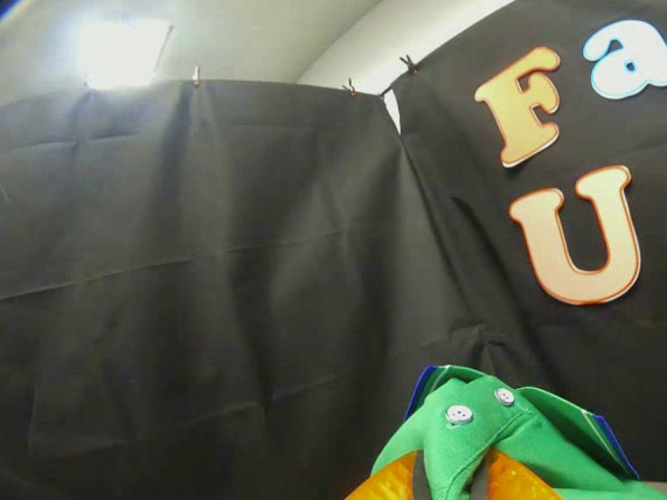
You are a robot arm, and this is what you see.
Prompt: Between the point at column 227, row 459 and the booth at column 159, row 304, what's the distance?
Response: About 0.413 meters.

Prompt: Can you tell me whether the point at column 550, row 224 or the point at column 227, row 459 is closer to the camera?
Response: The point at column 227, row 459.

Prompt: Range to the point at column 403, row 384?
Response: About 0.917 meters.

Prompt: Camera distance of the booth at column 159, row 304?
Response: About 0.802 meters.

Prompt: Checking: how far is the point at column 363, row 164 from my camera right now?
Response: About 1.194 meters.

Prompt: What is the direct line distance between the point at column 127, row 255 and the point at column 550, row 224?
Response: About 1.025 meters.

